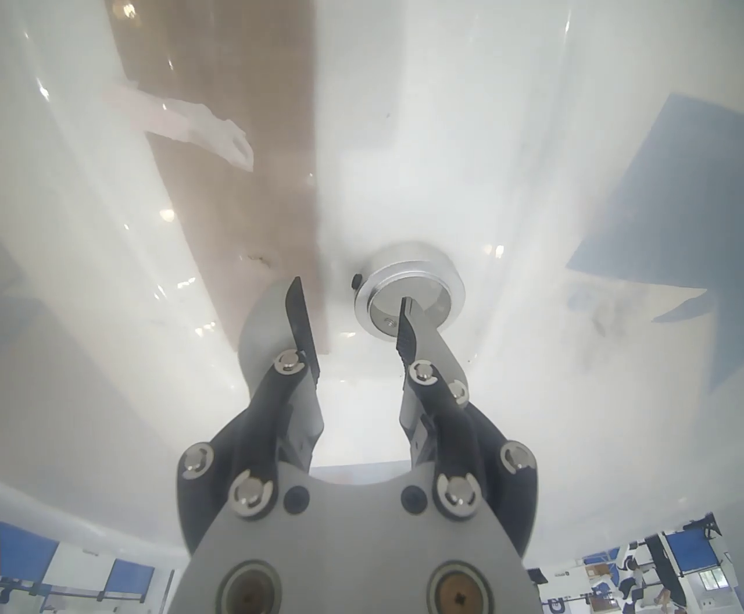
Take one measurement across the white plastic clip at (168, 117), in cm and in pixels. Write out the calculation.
Real size ≈ 5.1 cm
Edge pixels: (105, 94), (251, 147)
Apparent size = sqrt((251 - 105)^2 + (147 - 94)^2) = 155 px
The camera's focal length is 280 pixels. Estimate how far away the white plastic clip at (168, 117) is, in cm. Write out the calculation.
Depth = focal length * real size / apparent size = 280 * 5.1 / 155 = 9.2 cm
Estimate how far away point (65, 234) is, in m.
0.118
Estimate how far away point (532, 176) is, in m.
0.098
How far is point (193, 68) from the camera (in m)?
0.079
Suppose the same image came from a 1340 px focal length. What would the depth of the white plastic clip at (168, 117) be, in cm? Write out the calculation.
Depth = focal length * real size / apparent size = 1340 * 5.1 / 155 = 44.1 cm
